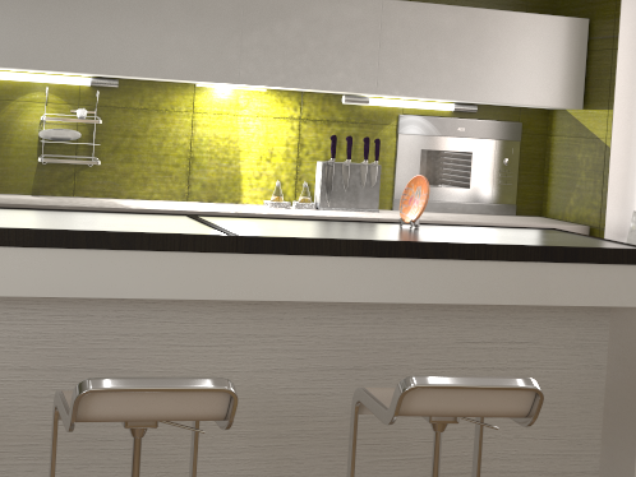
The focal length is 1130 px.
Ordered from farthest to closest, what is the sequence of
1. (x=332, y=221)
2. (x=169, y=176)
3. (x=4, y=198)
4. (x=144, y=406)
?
(x=169, y=176)
(x=4, y=198)
(x=332, y=221)
(x=144, y=406)

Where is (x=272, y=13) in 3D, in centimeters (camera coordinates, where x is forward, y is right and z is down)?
(487, -20, -98)

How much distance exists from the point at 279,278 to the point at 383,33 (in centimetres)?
195

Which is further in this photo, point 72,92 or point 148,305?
point 72,92

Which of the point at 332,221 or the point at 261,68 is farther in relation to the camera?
the point at 261,68

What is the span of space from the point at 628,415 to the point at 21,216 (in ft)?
7.07

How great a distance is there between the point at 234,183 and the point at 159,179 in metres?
0.36

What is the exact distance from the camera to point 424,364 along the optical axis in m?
3.88

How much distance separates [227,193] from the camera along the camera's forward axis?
5.25 metres

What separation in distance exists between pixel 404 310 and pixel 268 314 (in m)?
0.47

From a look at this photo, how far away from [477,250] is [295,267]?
1.99 feet

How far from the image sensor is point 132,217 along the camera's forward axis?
3.79m

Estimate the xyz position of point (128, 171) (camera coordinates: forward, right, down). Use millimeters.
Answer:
(5083, -859, -303)

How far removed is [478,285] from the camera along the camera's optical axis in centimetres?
368

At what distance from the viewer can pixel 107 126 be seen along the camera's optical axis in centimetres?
503

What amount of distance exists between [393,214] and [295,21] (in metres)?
1.01

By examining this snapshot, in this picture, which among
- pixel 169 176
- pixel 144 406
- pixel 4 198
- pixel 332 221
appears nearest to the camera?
pixel 144 406

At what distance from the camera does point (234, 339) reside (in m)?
3.65

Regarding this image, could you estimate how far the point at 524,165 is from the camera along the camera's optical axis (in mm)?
5740

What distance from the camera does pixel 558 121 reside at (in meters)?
5.66

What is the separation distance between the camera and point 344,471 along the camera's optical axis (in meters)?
3.83

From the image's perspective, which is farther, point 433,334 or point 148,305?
point 433,334

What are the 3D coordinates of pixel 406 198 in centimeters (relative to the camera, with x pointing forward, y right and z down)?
(417, 32, -15)
